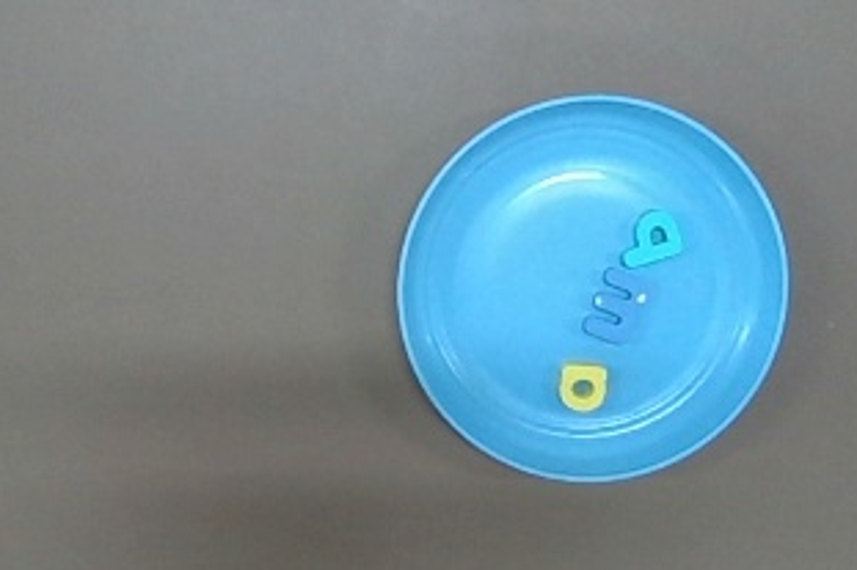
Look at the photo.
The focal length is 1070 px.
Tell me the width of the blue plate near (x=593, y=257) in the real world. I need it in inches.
7.7 in

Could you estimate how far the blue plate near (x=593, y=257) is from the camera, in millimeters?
553 mm

